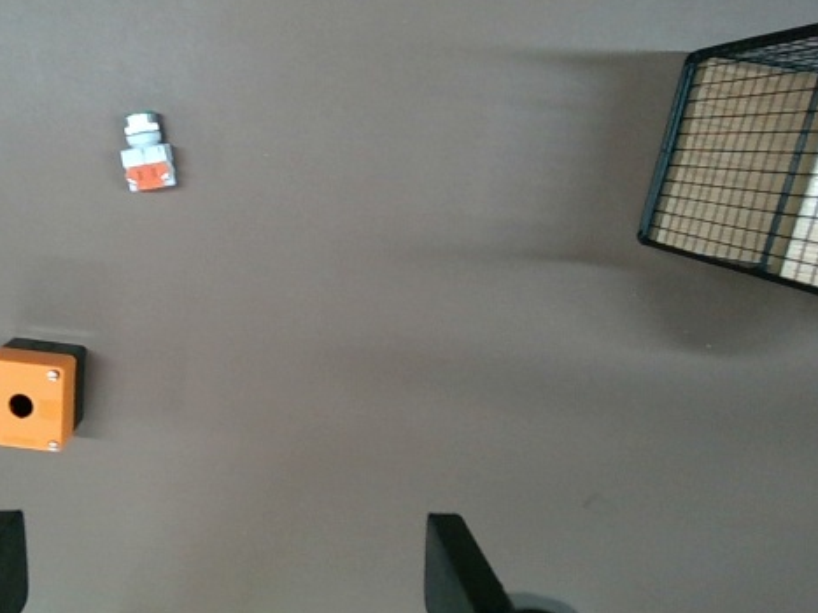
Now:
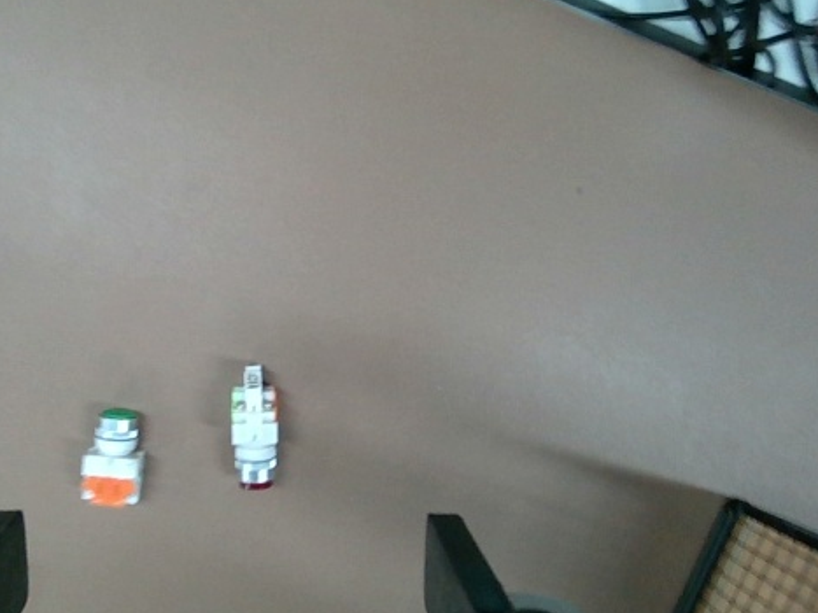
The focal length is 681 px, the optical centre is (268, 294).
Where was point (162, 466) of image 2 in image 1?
[189, 152]
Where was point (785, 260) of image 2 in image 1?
out of view
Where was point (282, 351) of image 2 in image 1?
[263, 23]
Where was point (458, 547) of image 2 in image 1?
on the gripper
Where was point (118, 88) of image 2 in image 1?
out of view
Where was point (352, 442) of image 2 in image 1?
[343, 88]
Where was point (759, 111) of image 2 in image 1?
out of view
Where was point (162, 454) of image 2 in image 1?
[186, 142]
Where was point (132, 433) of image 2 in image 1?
[155, 123]
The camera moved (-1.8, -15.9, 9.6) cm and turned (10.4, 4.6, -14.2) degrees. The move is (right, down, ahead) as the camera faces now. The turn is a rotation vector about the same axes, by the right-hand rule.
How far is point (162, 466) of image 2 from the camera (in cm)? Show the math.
Match in image 1: (189, 152)
Lens distortion: small
Corrected for the turn = (189, 152) rotated by (-10.4, -4.6, 14.2) degrees = (158, 254)
Parallax in y = 254 − 466 = -212 px
Pixels from centre = 254 − 294 = -40 px
Depth = (focal length × move down − pixels from centre × move ahead) ÷ parallax = (681 × (-15.9) − (-40) × 9.6) ÷ (-212) = (-10827.9 − (-384)) ÷ (-212) = -10443.9 ÷ (-212) = 49.3 cm
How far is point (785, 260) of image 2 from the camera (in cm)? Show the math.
Match in image 1: out of view, so can't triangulate
Depth ≈ 49.0 cm
